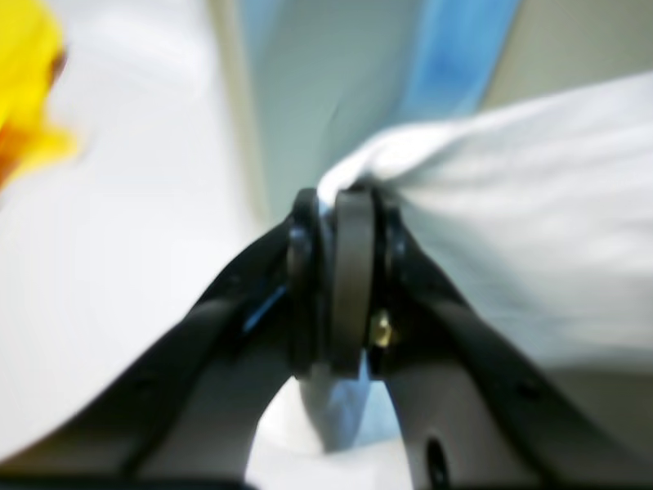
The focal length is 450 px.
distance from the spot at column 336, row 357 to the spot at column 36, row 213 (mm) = 397
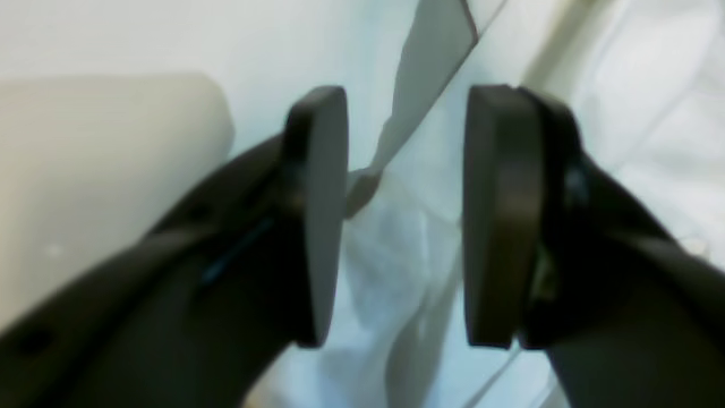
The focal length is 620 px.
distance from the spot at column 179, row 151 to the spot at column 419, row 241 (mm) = 80
